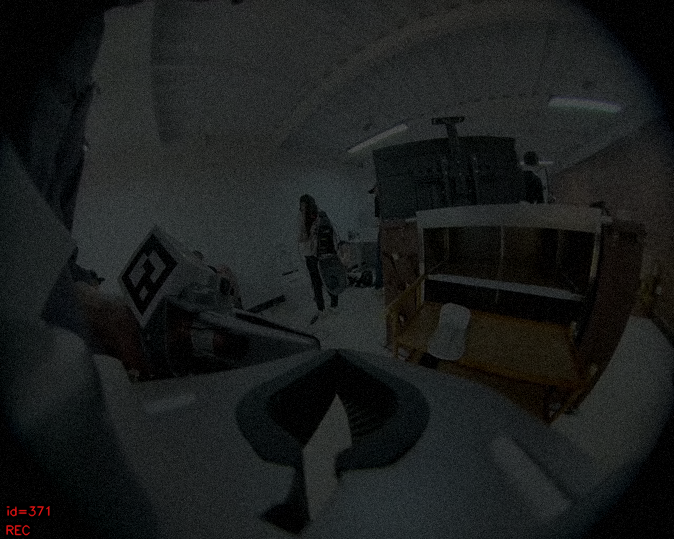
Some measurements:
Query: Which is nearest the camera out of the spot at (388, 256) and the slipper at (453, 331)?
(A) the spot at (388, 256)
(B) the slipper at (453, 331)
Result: (B) the slipper at (453, 331)
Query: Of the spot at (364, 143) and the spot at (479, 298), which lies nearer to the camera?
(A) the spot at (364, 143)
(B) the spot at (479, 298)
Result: (B) the spot at (479, 298)
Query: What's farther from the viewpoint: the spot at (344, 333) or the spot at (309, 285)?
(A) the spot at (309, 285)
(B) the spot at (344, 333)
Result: (A) the spot at (309, 285)
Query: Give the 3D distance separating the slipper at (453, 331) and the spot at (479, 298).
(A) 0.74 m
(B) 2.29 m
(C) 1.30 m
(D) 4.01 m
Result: (A) 0.74 m
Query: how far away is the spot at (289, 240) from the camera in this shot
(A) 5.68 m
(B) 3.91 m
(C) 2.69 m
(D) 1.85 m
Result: (C) 2.69 m
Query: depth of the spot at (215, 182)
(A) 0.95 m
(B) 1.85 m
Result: (B) 1.85 m
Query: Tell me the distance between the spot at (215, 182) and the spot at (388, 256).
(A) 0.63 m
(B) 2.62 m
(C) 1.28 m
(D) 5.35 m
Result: (B) 2.62 m
